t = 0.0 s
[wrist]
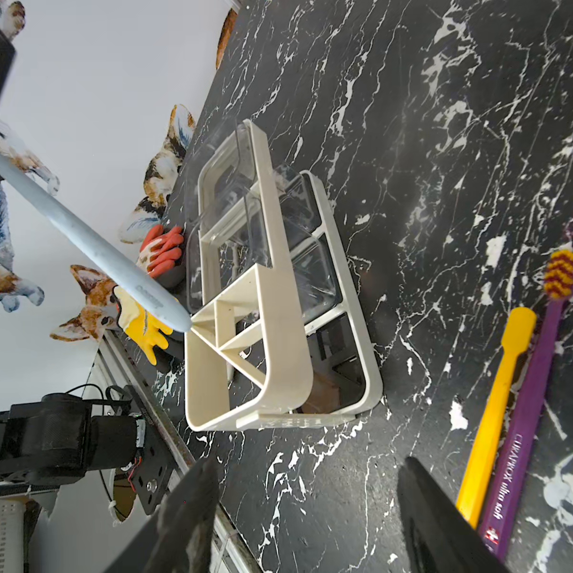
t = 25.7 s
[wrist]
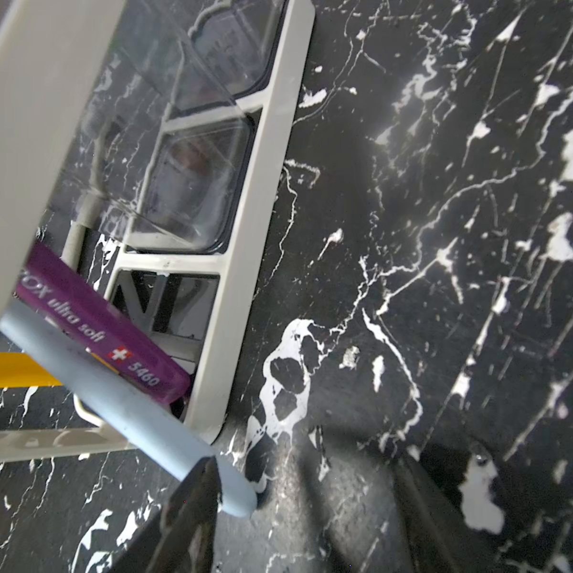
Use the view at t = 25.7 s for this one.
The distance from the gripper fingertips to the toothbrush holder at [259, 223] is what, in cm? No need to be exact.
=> roughly 9 cm
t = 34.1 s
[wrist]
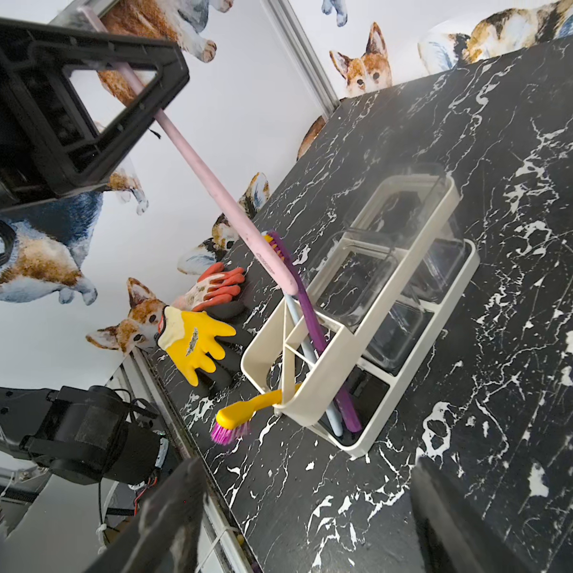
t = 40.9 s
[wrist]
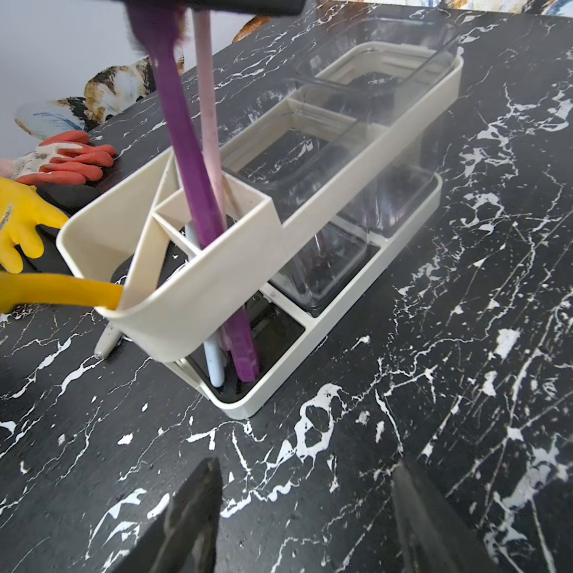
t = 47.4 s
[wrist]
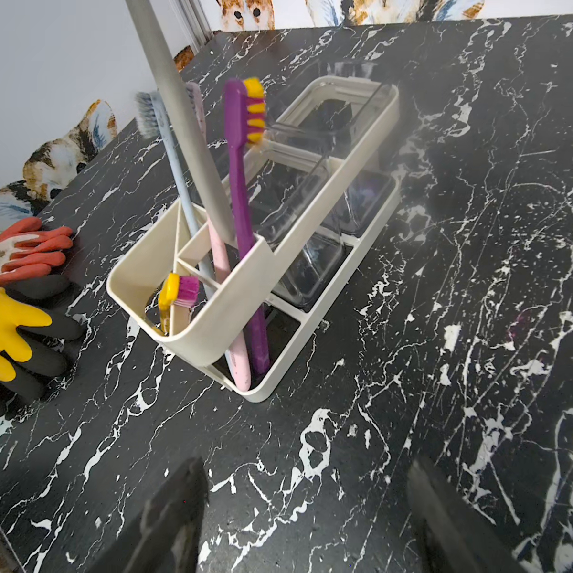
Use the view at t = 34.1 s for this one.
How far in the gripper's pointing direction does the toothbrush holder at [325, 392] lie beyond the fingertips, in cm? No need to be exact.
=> It's 12 cm.
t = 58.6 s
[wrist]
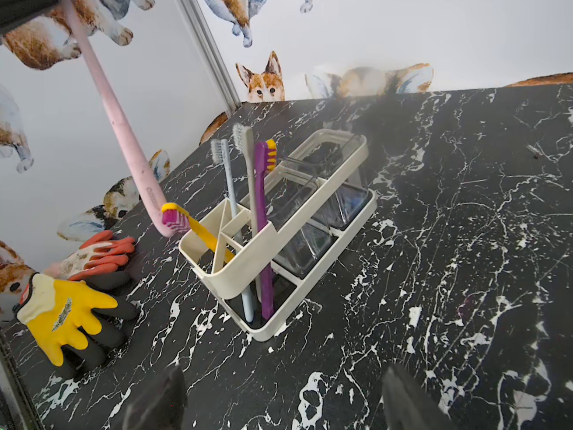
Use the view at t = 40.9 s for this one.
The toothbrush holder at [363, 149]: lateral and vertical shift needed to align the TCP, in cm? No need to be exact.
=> 3 cm to the right and 7 cm up, roughly.
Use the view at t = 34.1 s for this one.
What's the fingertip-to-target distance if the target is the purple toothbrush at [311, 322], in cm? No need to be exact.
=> It's 15 cm.
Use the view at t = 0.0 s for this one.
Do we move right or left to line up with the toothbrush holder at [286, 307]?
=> Pretty sure it's left.
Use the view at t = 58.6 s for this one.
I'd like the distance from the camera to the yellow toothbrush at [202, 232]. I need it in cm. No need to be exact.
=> 27 cm.
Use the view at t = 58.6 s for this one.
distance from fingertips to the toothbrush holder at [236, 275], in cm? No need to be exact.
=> Close to 17 cm.
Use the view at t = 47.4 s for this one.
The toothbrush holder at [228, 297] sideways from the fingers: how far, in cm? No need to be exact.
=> Approximately 4 cm to the left.
